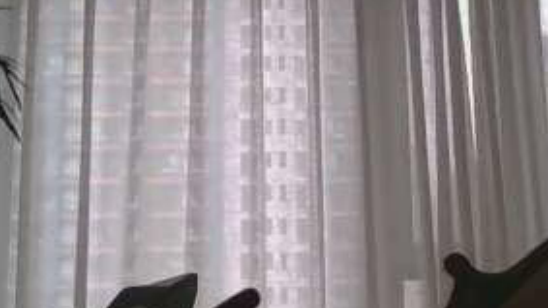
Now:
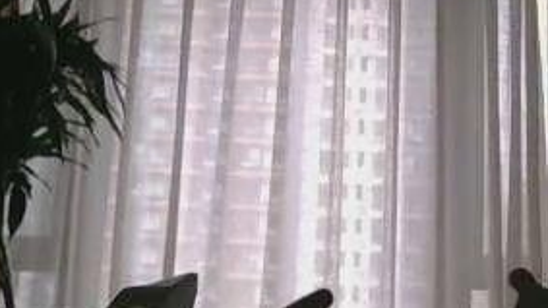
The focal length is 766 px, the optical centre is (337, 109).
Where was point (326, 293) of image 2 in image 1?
[252, 294]
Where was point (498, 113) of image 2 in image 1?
[423, 97]
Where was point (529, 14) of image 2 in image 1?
out of view
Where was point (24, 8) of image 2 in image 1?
out of view
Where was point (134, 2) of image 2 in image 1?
out of view
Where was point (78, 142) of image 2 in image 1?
out of view
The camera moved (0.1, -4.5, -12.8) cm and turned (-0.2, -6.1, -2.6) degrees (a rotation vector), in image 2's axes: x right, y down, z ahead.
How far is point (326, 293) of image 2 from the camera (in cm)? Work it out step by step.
In image 1: (252, 294)
Lens distortion: small
Corrected for the turn = (252, 294) rotated by (0.2, 6.1, 2.6) degrees = (326, 288)
Disparity in y = 288 - 293 = -5 px, too small to triangulate
Depth by eye ~ 207.7 cm
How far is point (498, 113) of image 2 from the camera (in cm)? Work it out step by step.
In image 1: (423, 97)
Lens distortion: small
Corrected for the turn = (423, 97) rotated by (0.2, 6.1, 2.6) degrees = (507, 100)
Disparity in y = 100 - 113 = -13 px
Pixels from centre = 100 - 109 = -9 px
Depth = (focal length * move down - pixels from centre * move ahead) / disparity = (766 * (-4.5) - (-9) * (-12.8)) / (-13) = (-3447 - 115.2) / (-13) = -3562.2 / (-13) = 274.0 cm
